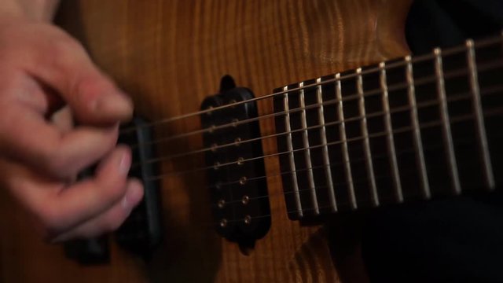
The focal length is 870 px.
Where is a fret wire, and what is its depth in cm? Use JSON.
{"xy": [480, 118], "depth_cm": 34.1}
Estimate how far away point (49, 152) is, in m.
0.389
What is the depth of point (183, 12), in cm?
48.8
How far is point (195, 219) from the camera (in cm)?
47.6
